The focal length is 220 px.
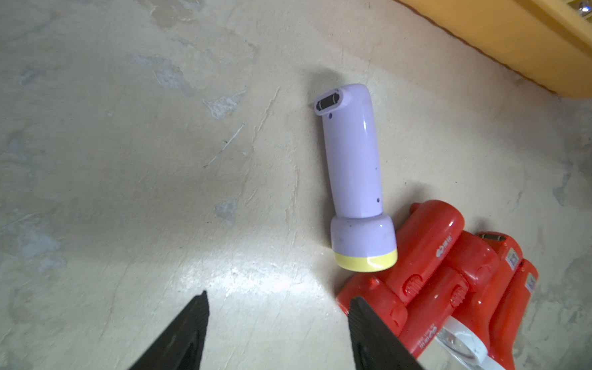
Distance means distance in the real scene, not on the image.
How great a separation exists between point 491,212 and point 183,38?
33.1cm

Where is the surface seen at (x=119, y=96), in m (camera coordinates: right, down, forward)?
(-0.108, -0.051, 0.130)

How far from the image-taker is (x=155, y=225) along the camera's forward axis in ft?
0.458

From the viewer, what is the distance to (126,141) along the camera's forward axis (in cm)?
13.2

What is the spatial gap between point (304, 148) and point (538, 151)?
300mm

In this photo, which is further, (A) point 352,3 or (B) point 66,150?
(A) point 352,3

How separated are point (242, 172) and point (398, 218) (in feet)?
0.481

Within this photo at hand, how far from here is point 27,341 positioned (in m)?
0.118

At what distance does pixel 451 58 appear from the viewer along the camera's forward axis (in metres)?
0.228

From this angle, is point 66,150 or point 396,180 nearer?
point 66,150

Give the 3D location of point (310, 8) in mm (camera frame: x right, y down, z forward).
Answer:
(10, -127, 173)

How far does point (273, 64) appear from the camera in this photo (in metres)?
0.164

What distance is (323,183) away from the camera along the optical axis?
0.183m

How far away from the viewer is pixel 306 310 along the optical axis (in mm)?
182

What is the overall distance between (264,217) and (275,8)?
144mm

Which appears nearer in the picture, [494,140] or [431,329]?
[431,329]

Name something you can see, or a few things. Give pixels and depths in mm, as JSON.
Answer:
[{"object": "bench", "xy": [247, 277], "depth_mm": 163}]

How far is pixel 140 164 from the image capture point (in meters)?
0.135
